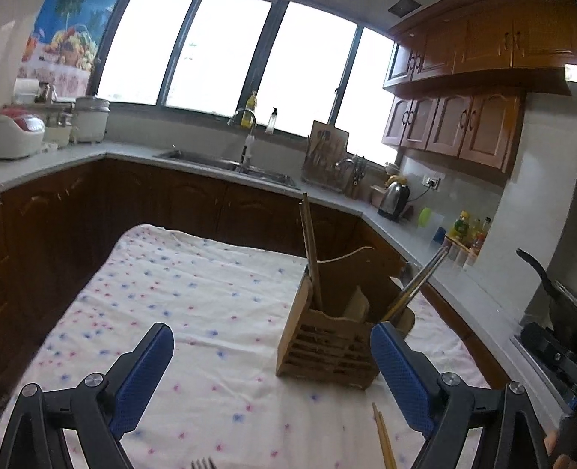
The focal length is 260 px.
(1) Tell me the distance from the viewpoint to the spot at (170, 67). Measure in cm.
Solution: 156 centimetres
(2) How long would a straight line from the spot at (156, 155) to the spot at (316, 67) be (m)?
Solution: 1.38 metres
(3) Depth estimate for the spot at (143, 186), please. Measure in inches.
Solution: 46 inches
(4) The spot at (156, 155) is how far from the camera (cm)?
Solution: 123 centimetres
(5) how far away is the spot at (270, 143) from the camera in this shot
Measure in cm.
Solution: 178 centimetres
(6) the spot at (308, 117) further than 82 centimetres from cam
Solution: yes
